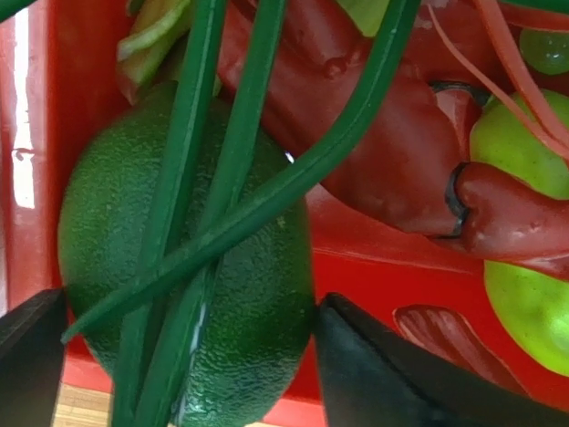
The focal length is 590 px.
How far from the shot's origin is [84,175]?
0.434 ft

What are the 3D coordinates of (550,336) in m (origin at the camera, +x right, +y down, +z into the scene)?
(0.074, 0.035, 0.180)

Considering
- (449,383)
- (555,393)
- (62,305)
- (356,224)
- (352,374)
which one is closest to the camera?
(449,383)

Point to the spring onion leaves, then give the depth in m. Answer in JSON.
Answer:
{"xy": [241, 133], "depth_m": 0.112}

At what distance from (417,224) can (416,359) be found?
0.153 feet

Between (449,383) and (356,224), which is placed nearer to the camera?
(449,383)

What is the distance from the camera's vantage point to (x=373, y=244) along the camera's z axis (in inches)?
9.02

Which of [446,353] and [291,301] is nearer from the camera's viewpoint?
[291,301]

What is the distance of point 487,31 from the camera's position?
0.410 feet

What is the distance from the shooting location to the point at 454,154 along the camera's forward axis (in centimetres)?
14.0

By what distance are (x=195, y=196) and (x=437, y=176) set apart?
56 mm

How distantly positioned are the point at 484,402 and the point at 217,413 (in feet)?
0.222

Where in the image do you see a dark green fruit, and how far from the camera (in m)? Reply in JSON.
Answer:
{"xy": [255, 265], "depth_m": 0.125}

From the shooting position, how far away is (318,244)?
0.753ft

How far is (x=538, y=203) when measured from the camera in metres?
0.138

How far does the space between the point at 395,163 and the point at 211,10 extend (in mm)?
53

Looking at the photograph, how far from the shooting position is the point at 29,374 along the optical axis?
110 mm

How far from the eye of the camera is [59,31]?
122 mm

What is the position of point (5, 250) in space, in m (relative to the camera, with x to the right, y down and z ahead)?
(-0.073, 0.010, 0.145)
